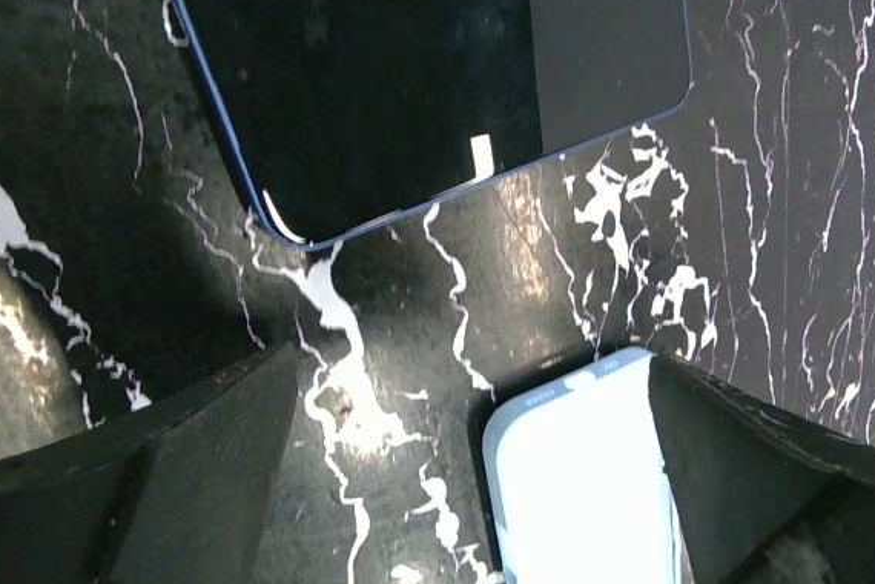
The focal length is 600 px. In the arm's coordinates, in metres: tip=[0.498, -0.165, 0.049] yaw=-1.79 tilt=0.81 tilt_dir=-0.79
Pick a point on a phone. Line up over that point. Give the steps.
Phone: at (393, 60)
Spot straight below the gripper: (419, 326)
Offset right in the image ≈ -0.011 m
Offset up in the image ≈ 0.073 m
Image right, in the arm's axes = (cos(yaw), sin(yaw)) = (cos(-1.79), sin(-1.79)) = (-0.217, -0.976)
Image up, in the arm's axes = (-sin(yaw), cos(yaw)) = (0.976, -0.217)
Move = offset right × image right + offset up × image up = -0.011 × (-0.217, -0.976) + 0.073 × (0.976, -0.217) = (0.074, -0.005) m
Goal = tip + move = (0.498, -0.165) + (0.074, -0.005) = (0.572, -0.170) m
Length of the move = √(0.074² + (-0.005)²) = 0.074 m
Lined up before moving (within 0.02 m)? 0.074 ≥ 0.02, so no
